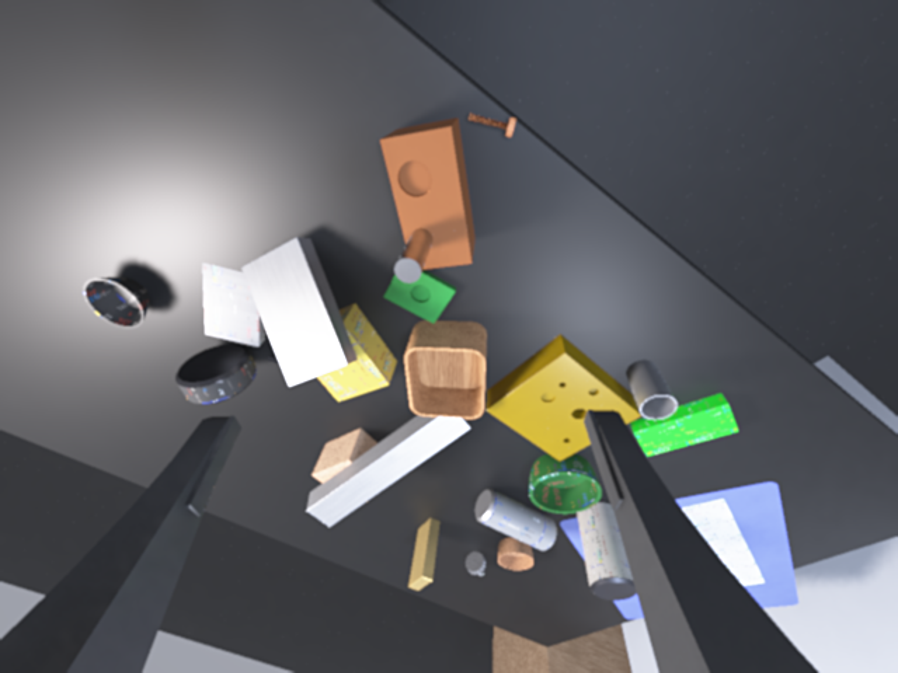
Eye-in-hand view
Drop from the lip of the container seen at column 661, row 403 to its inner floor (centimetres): 6.0 centimeters
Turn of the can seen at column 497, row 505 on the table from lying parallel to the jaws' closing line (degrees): 34 degrees
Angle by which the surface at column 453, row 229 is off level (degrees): 0 degrees
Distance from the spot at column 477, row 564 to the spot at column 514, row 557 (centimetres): 7.2 centimeters
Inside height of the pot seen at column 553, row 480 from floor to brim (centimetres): 3.7 centimeters
